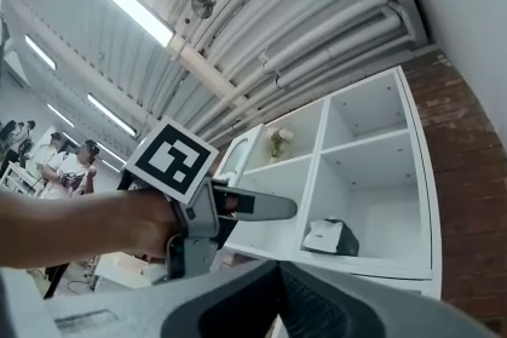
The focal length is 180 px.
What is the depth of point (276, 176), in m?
0.78
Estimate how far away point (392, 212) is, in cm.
54.1
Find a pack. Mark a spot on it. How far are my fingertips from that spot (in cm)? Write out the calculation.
Where the fingertips would meet: pixel (269, 252), depth ≈ 10.7 cm
Pack: pixel (332, 236), depth ≈ 36.1 cm
Ahead = object depth − fingertip depth = 36.1 − 10.7 = 25.4 cm
Right of the fingertips ≈ 11.5 cm
Down from the fingertips ≈ 9.5 cm
Distance = √(ahead² + right² + down²) = √(25.4² + 11.5² + 9.5²) = 29.5 cm
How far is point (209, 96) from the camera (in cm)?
241.9
